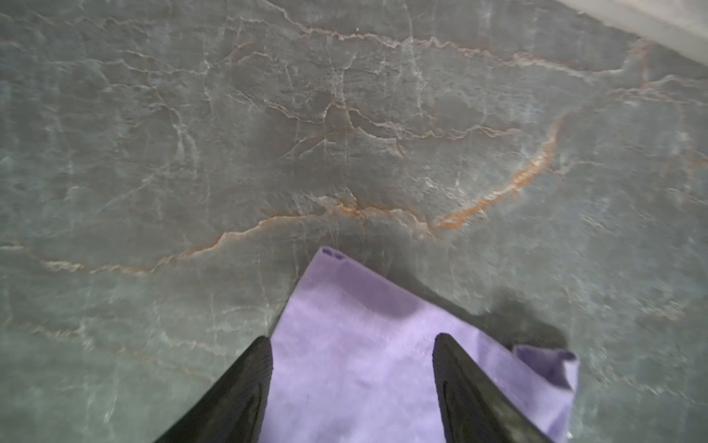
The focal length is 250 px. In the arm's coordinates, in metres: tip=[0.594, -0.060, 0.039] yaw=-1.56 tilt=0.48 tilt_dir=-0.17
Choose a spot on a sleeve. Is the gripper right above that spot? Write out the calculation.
Sleeve: pixel (364, 364)
Going straight down, the gripper lands at: (347, 329)
Error right in the picture ≈ 0.009 m
Error up in the picture ≈ -0.016 m
Picture right, in the arm's axes = (cos(yaw), sin(yaw)) = (cos(-1.56), sin(-1.56)) = (0.011, -1.000)
Picture up, in the arm's axes = (-sin(yaw), cos(yaw)) = (1.000, 0.011)
Move = error right × picture right + error up × picture up = 0.009 × (0.011, -1.000) + (-0.016) × (1.000, 0.011) = (-0.016, -0.009) m
New position = tip + move = (0.594, -0.060) + (-0.016, -0.009) = (0.578, -0.069) m
Length of the move = √((-0.016)² + (-0.009)²) = 0.018 m
Lined up (within 0.02 m)? 0.018 < 0.02, so yes
